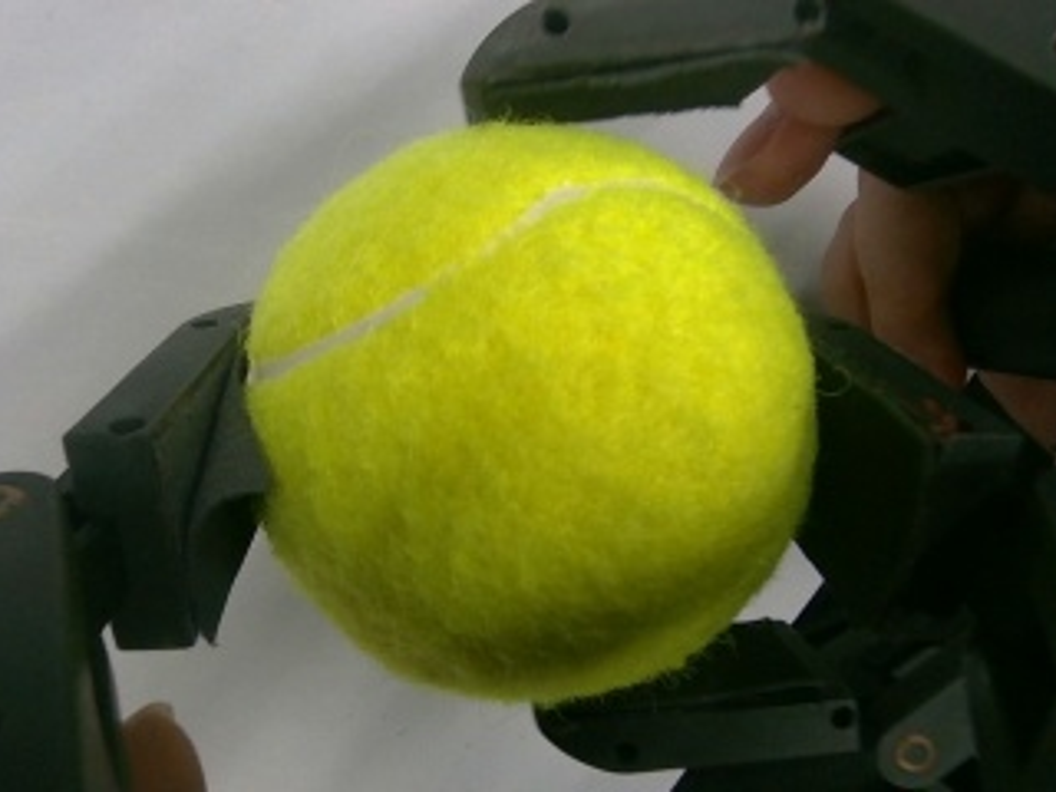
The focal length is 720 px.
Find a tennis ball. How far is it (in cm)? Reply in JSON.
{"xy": [529, 387], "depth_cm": 5.6}
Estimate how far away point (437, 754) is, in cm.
17.1
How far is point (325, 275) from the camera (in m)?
0.066
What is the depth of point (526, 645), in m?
0.062
